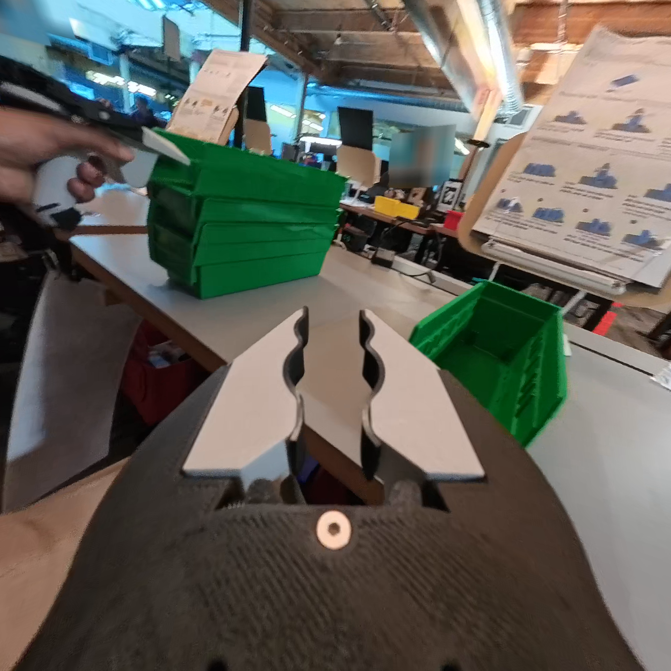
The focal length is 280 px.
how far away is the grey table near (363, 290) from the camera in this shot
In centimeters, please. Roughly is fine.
56 centimeters
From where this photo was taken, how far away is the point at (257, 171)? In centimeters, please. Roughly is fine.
34 centimeters
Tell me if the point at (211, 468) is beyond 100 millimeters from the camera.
nope
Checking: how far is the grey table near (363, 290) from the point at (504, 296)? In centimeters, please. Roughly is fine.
25 centimeters
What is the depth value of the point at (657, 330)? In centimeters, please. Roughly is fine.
377 centimeters
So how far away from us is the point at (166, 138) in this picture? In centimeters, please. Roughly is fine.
32 centimeters
